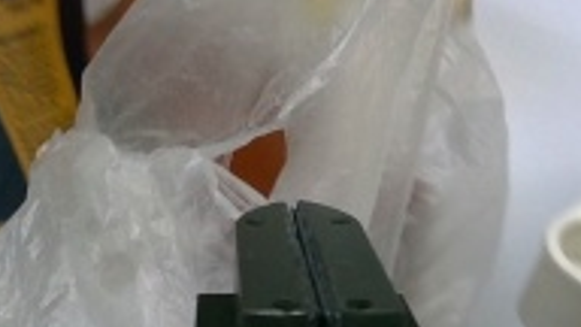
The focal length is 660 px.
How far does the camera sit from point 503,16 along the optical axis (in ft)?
1.164

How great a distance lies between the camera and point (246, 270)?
89 mm

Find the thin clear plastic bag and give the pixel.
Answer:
[95,292]

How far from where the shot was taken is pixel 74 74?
17.7cm

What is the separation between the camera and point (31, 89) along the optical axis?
0.553 feet

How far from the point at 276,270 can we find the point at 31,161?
11.9 centimetres

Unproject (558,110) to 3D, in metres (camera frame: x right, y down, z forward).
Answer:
(0.115, -0.022, 0.298)

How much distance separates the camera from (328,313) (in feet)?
0.261

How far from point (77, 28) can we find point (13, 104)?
2.6cm

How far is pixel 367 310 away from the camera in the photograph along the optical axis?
7.9 centimetres

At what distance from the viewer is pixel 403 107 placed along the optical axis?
0.491 feet

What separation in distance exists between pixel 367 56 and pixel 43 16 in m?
0.077

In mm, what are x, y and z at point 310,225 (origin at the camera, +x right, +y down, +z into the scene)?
(3, 10, 107)

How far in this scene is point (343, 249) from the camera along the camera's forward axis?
9.4 centimetres
